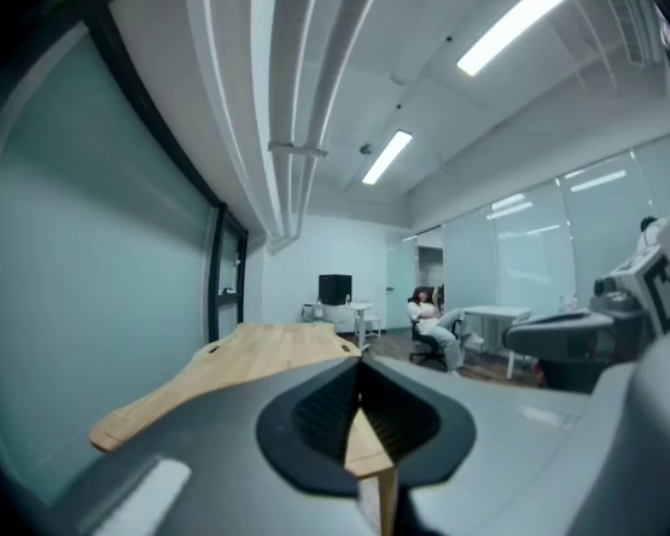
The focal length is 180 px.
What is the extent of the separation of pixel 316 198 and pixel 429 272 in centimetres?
322.7

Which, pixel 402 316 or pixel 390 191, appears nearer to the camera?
pixel 402 316

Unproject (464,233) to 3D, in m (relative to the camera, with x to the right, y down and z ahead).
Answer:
(2.441, -0.669, 2.924)

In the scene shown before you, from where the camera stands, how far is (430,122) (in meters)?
2.17

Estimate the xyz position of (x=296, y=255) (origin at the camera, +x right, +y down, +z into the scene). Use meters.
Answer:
(-0.800, -0.262, 3.747)

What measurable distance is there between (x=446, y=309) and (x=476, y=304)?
75.8 cm

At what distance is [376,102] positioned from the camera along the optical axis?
1.94m

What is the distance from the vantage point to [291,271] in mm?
3679

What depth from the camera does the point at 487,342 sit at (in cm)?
224.6

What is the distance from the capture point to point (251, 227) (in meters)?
2.34

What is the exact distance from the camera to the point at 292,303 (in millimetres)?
3577

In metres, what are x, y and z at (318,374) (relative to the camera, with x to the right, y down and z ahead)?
(-0.010, 0.055, 0.086)

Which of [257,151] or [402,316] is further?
[402,316]

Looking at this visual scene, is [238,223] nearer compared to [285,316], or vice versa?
[238,223]

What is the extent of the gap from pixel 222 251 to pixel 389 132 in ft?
9.90

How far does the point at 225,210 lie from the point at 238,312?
1.45 m

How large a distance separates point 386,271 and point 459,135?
315.7 cm

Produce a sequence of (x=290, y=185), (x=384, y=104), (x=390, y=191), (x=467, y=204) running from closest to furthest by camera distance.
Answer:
(x=290, y=185)
(x=384, y=104)
(x=467, y=204)
(x=390, y=191)

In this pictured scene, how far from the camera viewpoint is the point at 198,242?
1.33 meters

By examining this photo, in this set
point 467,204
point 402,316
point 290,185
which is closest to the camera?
point 290,185

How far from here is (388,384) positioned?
7.7 centimetres

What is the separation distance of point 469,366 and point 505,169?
3120mm

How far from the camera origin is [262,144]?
1181 millimetres
